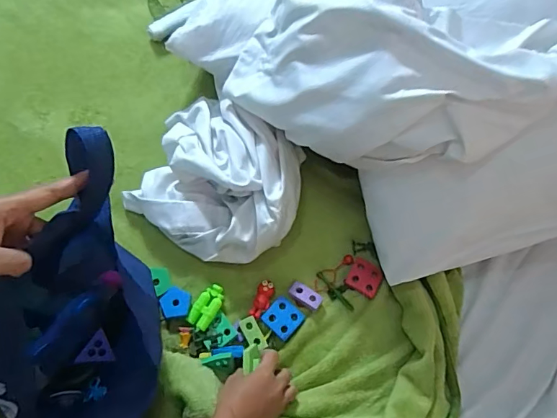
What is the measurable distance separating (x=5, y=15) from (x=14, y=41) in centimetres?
6.8

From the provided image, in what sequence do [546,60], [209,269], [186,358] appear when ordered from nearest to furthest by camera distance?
[546,60], [186,358], [209,269]

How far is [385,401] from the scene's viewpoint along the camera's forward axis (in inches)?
27.68

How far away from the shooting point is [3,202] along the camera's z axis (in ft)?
1.229

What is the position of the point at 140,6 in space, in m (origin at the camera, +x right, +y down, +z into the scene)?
(-0.275, -0.405, 0.914)

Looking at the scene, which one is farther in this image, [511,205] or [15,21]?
[15,21]

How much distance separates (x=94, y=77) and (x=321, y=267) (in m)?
0.550

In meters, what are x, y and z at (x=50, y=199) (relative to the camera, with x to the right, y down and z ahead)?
(-0.198, -0.008, 0.393)

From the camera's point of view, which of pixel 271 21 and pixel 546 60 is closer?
pixel 546 60

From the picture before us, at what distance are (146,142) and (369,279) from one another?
1.484 ft

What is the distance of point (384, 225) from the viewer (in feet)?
2.252

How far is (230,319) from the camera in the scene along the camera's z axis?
0.718m

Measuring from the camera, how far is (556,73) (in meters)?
0.577

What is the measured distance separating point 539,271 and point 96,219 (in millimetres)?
720

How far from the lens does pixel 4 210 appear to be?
0.374 metres

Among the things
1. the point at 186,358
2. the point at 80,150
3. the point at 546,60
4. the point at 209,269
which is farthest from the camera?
the point at 209,269

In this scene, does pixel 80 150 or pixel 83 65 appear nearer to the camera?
pixel 80 150

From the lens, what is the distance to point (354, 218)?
0.786 metres

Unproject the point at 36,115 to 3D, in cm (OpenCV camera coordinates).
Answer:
(-43.7, -16.8, 81.6)

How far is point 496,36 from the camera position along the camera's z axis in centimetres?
62.6

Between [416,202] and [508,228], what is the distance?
14.7 cm

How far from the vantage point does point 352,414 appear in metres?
0.682

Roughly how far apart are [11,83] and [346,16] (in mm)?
638
